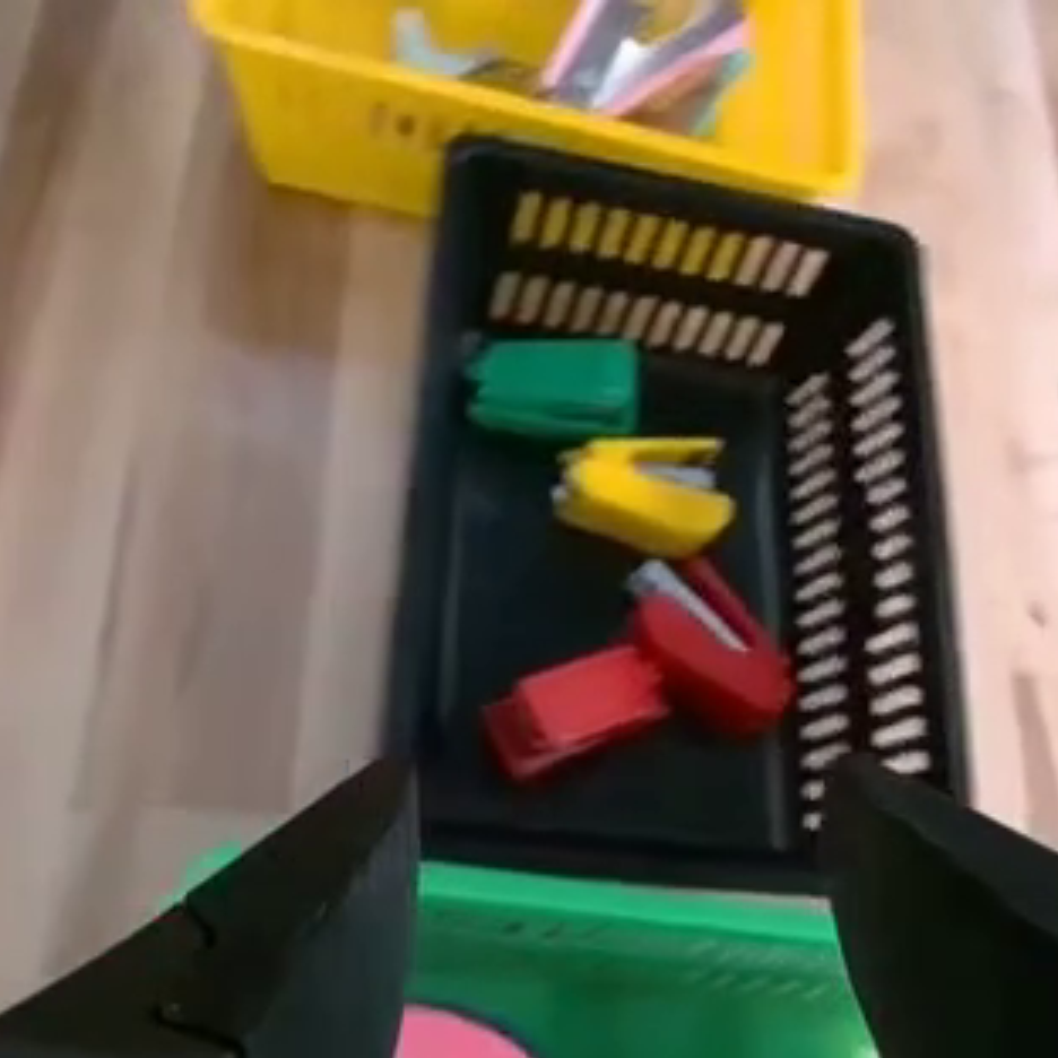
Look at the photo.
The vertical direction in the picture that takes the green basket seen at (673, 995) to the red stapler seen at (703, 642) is up.
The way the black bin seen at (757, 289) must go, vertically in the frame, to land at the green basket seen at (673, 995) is down.
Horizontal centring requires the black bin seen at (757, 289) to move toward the left.
